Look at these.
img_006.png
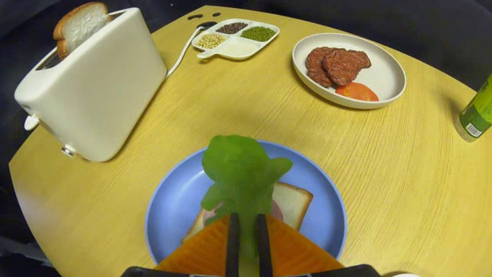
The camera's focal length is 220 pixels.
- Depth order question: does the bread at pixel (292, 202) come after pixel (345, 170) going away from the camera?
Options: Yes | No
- No
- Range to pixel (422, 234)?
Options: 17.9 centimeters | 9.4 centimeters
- 17.9 centimeters
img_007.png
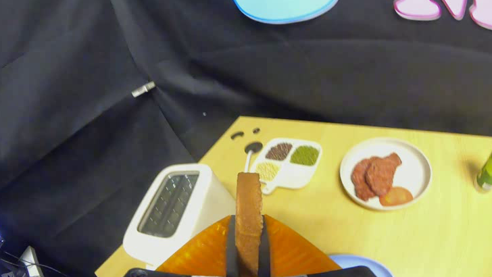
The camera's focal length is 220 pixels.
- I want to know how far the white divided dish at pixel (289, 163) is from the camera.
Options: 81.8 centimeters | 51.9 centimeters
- 51.9 centimeters
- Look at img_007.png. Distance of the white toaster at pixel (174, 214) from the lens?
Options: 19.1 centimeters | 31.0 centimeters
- 31.0 centimeters
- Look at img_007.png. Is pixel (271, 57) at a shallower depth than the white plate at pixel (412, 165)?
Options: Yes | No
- No
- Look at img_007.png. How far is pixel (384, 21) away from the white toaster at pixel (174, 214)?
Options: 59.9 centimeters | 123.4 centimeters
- 59.9 centimeters
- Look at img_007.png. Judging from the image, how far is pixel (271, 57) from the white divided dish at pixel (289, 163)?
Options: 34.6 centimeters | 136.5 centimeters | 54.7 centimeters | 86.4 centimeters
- 34.6 centimeters
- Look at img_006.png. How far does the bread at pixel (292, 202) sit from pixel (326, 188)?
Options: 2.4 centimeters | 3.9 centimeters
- 3.9 centimeters
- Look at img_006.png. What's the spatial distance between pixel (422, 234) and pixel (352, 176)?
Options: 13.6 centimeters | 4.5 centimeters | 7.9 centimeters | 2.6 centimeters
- 13.6 centimeters
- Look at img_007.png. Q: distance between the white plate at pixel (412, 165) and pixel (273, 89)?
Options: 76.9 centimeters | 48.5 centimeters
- 48.5 centimeters
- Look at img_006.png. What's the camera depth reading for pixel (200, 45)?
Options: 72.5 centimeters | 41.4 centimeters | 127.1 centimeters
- 41.4 centimeters
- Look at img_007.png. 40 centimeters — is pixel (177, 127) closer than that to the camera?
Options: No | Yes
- No
